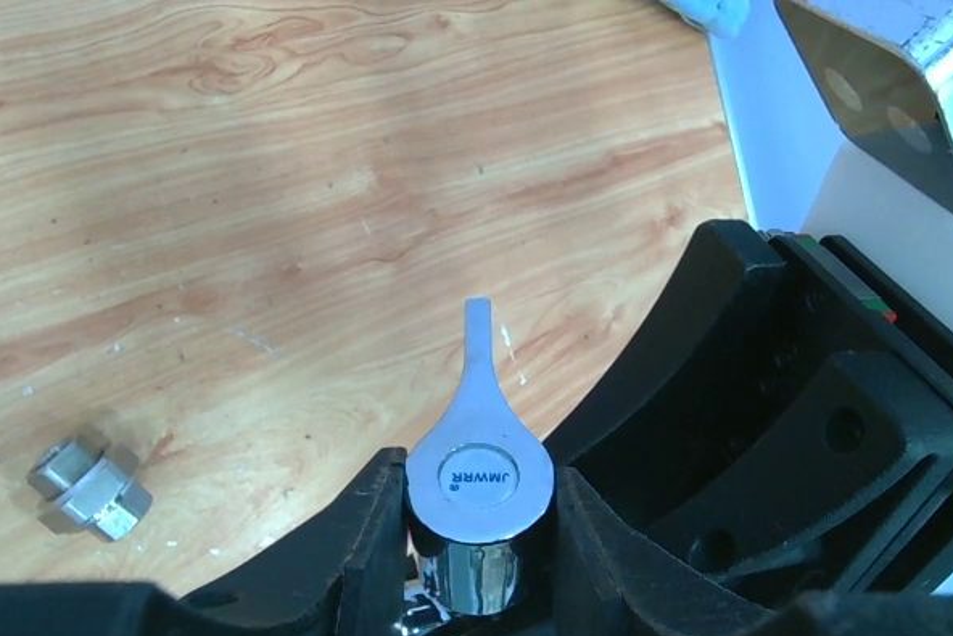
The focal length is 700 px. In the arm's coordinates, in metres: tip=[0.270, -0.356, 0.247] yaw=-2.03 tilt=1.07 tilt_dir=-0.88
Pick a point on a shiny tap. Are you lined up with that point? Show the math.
Shiny tap: pixel (480, 482)
Where the gripper would land if lowered vertically: (482, 479)
Offset right in the image ≈ -0.012 m
Offset up in the image ≈ 0.001 m
Image right, in the arm's axes = (cos(yaw), sin(yaw)) = (cos(-2.03), sin(-2.03)) = (-0.443, -0.896)
Image up, in the arm's axes = (-sin(yaw), cos(yaw)) = (0.896, -0.443)
Move = offset right × image right + offset up × image up = -0.012 × (-0.443, -0.896) + 0.001 × (0.896, -0.443) = (0.006, 0.010) m
Goal = tip + move = (0.270, -0.356) + (0.006, 0.010) = (0.276, -0.346) m
Length of the move = √(0.006² + 0.010²) = 0.012 m
Lined up (within 0.02 m)? 0.012 < 0.02, so yes
